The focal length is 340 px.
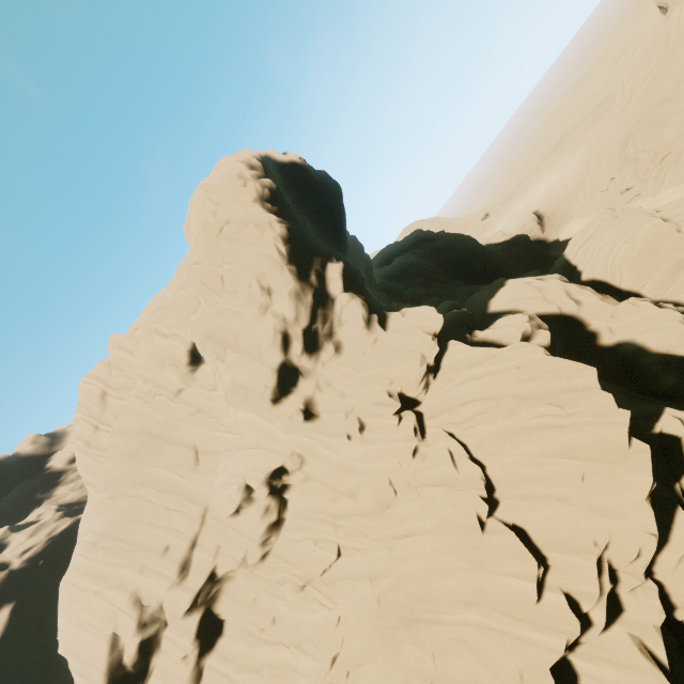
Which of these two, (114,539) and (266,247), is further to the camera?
(114,539)

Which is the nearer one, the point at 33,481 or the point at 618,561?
the point at 618,561

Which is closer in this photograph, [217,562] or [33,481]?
[217,562]

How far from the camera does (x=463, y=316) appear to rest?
79.2ft

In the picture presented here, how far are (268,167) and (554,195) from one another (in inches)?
2977

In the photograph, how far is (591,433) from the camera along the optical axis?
13938 millimetres

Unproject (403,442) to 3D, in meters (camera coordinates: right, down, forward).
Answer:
(3.39, 5.56, 18.84)

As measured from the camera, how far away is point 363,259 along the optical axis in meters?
37.6

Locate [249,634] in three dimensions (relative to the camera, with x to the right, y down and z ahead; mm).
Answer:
(-6209, 19631, 22969)

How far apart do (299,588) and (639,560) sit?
58.2ft

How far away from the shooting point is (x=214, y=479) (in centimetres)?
2452

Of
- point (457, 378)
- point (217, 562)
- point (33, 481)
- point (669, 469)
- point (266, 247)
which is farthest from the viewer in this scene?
point (33, 481)

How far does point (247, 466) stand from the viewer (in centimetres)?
2175

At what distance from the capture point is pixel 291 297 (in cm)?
2114

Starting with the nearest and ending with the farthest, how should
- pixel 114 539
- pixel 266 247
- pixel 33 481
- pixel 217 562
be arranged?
pixel 266 247 → pixel 217 562 → pixel 114 539 → pixel 33 481

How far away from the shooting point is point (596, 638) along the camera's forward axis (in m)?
12.3

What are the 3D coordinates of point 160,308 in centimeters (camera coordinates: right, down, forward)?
(-1535, -285, 2898)

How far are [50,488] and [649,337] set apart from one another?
10259 centimetres

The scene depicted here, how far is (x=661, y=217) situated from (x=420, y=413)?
96.6 feet

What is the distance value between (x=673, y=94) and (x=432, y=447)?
5999 cm

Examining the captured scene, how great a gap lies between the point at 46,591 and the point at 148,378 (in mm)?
50456

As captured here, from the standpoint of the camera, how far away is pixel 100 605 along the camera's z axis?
22.2m

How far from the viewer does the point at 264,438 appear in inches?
871
